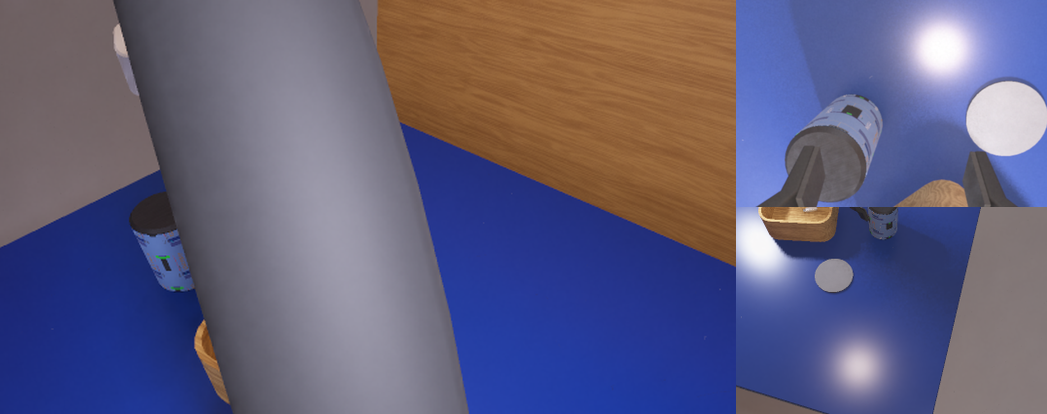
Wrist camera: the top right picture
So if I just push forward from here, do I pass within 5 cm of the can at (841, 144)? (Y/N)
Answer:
N
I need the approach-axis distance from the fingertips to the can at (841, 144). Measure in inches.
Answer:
Around 3 in
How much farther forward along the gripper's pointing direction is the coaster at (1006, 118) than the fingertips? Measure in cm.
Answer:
Around 15 cm
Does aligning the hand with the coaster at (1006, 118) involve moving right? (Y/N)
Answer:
Y
